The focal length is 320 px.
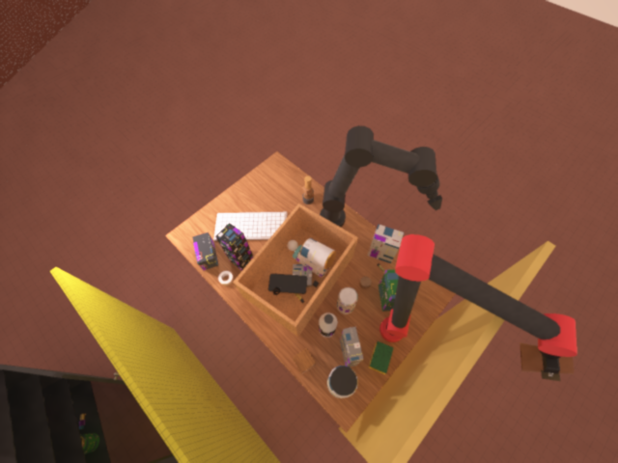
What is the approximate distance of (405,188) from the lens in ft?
7.93

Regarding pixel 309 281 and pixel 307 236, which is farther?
pixel 307 236

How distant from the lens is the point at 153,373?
1.07m

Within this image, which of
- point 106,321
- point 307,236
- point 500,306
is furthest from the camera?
point 307,236

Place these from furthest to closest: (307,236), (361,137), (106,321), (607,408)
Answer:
(607,408)
(307,236)
(106,321)
(361,137)

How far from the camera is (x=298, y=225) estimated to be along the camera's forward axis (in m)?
1.31

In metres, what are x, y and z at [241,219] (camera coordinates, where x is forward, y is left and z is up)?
(1.367, 0.286, 0.052)

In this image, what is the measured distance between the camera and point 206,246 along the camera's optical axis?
1.25 metres

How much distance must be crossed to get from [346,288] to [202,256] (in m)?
0.56

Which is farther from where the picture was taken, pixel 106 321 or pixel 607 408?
pixel 607 408

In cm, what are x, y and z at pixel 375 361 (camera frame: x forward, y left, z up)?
(107.1, -22.1, -43.4)

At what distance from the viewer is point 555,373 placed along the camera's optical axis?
31.86 inches

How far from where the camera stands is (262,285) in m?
1.24

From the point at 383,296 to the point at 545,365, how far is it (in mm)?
487

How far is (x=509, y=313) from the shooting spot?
2.124 feet

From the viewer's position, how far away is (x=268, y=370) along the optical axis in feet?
6.02

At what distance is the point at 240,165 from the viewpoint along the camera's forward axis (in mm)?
2555

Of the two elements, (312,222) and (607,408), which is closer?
(312,222)

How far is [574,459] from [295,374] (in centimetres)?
161.6

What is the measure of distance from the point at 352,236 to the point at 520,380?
1457mm

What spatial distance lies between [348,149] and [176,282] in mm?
1624

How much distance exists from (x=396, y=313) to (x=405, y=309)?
7.4 cm

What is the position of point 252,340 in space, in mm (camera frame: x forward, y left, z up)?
(1918, 338, -650)
